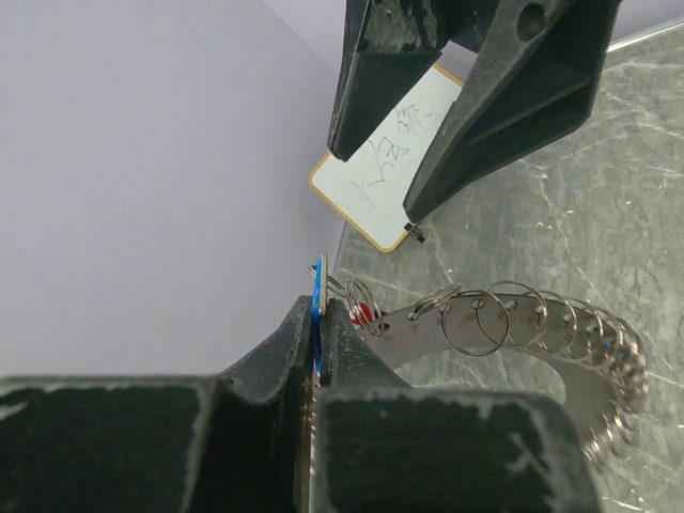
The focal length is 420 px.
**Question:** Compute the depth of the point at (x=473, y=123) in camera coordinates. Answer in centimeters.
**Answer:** Its depth is about 14.5 centimeters.

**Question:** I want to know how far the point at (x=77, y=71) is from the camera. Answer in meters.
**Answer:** Close to 0.550 meters.

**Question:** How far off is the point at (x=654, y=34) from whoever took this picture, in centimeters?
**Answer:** Looks like 58.1 centimeters.

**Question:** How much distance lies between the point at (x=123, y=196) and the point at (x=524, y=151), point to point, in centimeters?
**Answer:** Straight line: 57.1 centimeters.

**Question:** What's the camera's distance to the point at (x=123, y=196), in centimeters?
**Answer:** The point at (x=123, y=196) sits about 59.0 centimeters away.

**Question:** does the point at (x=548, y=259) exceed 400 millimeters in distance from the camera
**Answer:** Yes.

